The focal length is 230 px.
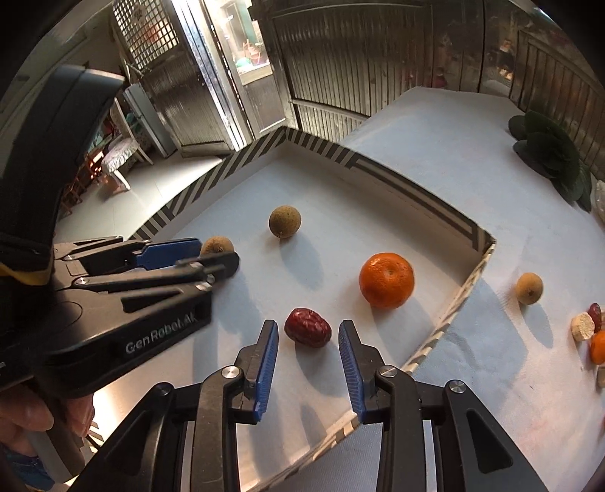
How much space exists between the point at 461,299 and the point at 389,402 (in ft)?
0.270

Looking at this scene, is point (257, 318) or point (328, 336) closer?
point (328, 336)

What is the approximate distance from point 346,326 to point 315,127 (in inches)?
40.16

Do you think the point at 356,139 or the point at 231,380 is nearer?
the point at 231,380

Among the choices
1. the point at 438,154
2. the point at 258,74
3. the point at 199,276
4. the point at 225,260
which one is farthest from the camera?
the point at 258,74

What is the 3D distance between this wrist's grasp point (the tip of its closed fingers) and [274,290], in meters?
0.046

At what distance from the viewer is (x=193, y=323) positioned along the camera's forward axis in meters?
0.085

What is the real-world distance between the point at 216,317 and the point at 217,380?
0.100 metres

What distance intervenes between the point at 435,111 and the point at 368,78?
415 mm

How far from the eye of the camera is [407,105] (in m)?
0.280

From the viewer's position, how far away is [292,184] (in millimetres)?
212

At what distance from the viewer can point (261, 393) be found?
69 mm

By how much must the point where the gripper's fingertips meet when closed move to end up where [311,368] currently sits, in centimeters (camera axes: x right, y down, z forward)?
(0.3, 2.4, 0.4)

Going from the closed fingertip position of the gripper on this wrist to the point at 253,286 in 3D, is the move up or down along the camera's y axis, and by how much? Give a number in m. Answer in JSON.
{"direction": "up", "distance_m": 0.024}

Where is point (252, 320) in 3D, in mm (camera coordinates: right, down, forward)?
(-36, 36, 155)

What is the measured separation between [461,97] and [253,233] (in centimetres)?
47.3

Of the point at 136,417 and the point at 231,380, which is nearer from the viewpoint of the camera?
the point at 136,417

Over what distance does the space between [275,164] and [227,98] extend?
1.661m

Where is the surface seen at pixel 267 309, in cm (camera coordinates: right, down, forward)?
(-2.5, 2.8, 15.7)

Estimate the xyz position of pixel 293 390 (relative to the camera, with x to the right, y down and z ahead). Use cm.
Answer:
(-0.7, 7.4, 12.8)

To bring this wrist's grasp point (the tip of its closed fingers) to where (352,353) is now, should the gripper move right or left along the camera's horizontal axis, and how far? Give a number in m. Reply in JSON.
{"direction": "right", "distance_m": 0.018}

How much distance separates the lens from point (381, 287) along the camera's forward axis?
12.4cm

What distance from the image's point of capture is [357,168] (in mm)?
179

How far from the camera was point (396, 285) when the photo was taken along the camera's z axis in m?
0.121

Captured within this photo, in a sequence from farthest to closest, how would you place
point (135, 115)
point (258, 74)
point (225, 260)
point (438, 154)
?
point (135, 115) > point (258, 74) > point (438, 154) > point (225, 260)

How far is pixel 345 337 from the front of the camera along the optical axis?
0.339 ft

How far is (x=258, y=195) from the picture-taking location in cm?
21.3
